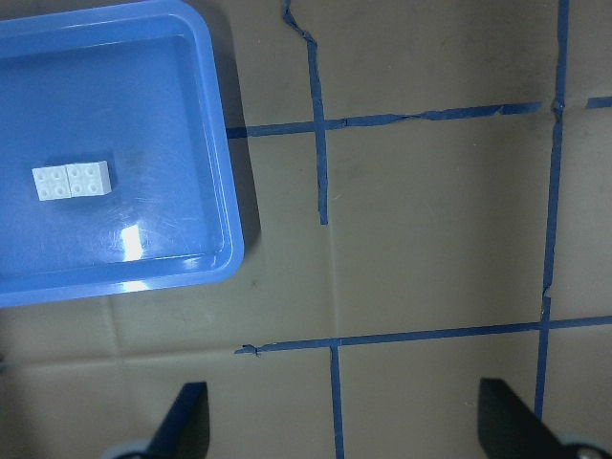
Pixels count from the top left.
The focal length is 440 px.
How wide should I open the fingers to get around the block at pixel <50, 179>? Tell me briefly. -> Just about 3 centimetres.
What is the distance between the camera and the block at pixel <50, 179>? Tell me briefly. -> Close to 43 centimetres.
